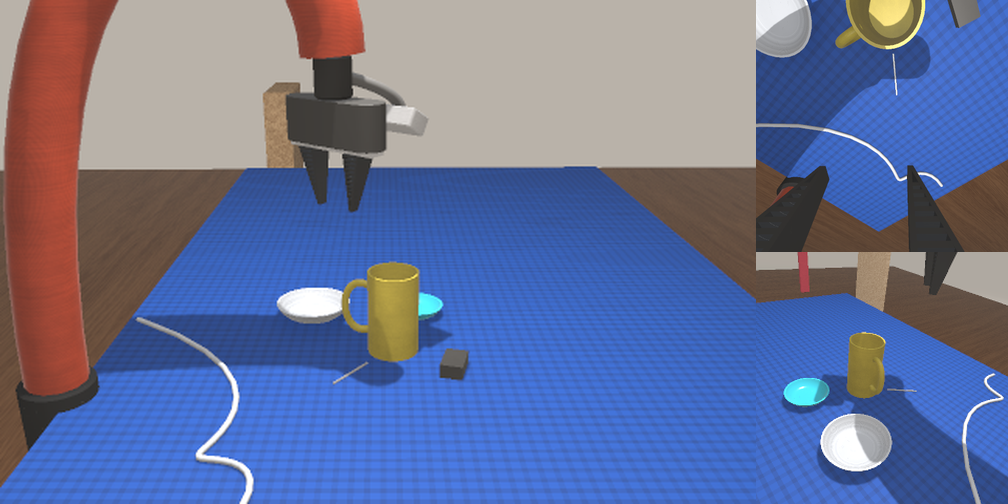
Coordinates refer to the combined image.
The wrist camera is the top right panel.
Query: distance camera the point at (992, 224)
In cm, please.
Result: 172.7
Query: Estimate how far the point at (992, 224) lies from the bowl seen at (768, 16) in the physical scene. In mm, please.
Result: 2271
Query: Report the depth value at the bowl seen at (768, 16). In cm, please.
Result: 27.1
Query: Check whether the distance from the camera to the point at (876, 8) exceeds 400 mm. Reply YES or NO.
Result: NO
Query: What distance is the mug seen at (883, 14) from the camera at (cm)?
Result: 25.3
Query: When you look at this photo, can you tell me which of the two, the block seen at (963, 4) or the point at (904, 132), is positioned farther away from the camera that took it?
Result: point at (904, 132)
